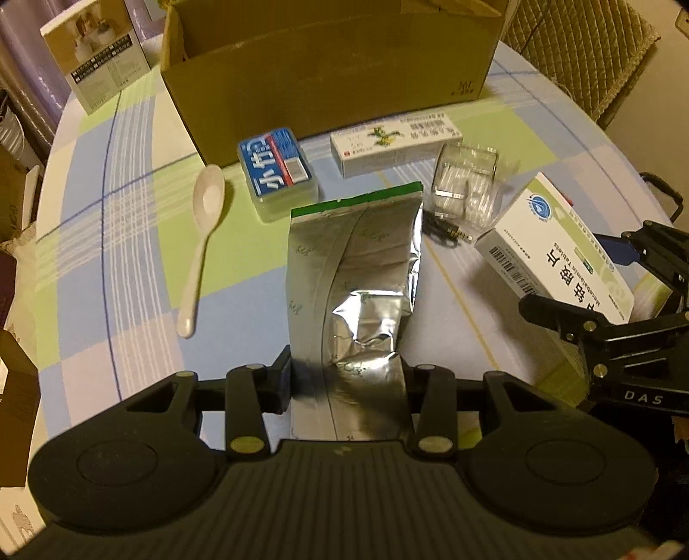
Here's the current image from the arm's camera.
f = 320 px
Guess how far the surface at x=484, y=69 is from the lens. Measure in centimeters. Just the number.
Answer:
29.1
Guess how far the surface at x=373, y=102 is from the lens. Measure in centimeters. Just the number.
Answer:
29.6
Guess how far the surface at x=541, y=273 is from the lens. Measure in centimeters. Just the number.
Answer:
15.2
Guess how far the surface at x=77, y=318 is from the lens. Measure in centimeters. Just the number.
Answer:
23.4
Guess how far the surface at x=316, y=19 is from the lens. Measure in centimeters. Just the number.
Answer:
35.2
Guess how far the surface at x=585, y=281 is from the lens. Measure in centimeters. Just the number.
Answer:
15.6
